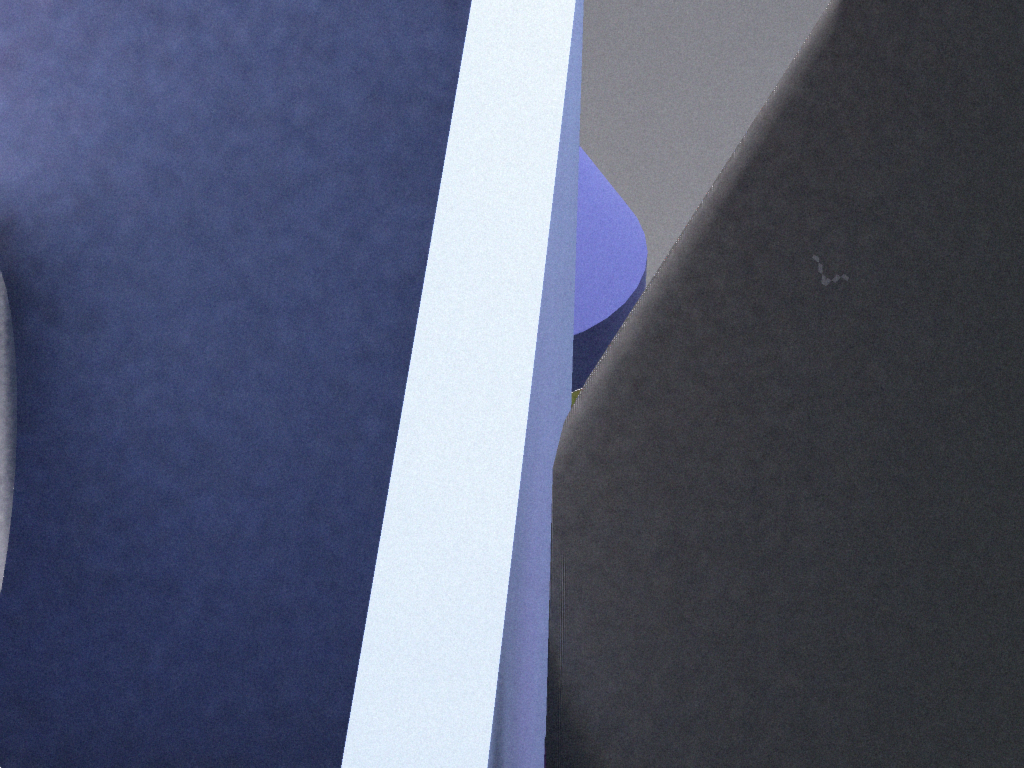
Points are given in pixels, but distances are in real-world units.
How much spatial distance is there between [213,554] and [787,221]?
0.22m

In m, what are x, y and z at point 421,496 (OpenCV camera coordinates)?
(-0.009, 0.011, 0.273)

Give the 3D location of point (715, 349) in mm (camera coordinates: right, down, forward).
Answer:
(17, -3, 226)

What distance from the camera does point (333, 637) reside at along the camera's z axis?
0.44 m

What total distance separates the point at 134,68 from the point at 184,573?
0.305 ft

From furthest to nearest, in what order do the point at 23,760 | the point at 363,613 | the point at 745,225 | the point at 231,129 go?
the point at 23,760 > the point at 363,613 > the point at 231,129 > the point at 745,225

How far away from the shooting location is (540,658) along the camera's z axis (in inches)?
13.98

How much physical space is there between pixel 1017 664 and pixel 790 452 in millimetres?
24

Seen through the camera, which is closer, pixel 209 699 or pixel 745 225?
pixel 745 225

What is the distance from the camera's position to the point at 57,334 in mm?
402

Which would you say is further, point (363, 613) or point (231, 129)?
point (363, 613)

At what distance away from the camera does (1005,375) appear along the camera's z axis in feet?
0.69

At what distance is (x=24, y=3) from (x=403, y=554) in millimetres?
132

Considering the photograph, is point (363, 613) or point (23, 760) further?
point (23, 760)

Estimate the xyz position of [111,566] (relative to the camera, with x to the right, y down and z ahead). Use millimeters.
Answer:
(-63, 28, 431)

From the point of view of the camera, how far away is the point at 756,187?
0.22 m

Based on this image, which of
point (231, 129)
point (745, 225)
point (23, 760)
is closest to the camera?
point (745, 225)

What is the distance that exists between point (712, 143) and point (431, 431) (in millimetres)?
1958

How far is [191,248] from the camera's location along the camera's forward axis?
39.0cm

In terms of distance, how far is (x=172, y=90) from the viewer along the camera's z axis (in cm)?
37.3

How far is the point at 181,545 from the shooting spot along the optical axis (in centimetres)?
42.7

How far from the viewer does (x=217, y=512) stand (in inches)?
16.60
